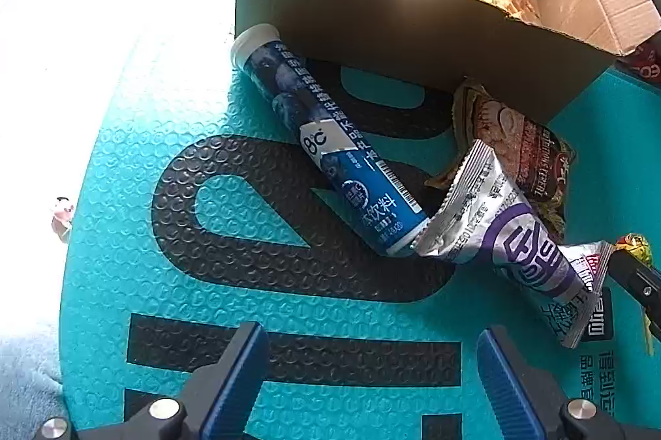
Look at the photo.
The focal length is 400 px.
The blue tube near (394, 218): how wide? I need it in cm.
2.7 cm
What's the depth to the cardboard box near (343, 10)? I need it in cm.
19.3 cm
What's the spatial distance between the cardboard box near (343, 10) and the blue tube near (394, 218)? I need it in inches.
4.5 in
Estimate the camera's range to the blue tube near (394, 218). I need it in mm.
191 mm
